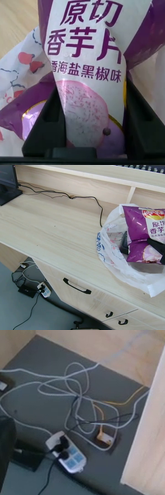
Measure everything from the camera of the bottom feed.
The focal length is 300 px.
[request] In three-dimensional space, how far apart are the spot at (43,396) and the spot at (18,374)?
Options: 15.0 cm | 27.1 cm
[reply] 15.0 cm
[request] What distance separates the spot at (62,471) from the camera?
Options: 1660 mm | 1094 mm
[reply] 1094 mm
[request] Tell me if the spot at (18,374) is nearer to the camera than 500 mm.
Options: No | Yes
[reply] No
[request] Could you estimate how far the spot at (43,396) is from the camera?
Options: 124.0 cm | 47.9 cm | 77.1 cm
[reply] 124.0 cm
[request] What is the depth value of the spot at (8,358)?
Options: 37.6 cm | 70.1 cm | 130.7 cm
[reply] 130.7 cm
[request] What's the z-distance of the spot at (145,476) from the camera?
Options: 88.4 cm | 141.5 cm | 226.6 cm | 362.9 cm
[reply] 88.4 cm
